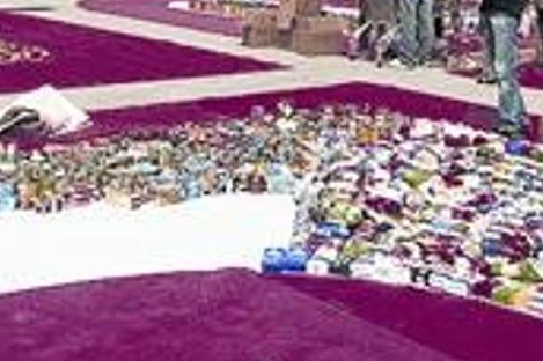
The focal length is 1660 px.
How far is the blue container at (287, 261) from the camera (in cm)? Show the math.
Opposite edges: (260, 260), (309, 260)
Actual size: about 27.4 cm
Apparent size = 309 - 260 = 49 px
Distance from the camera = focal length * actual size / apparent size = 1660 * 27.4 / 49 = 928.2 cm
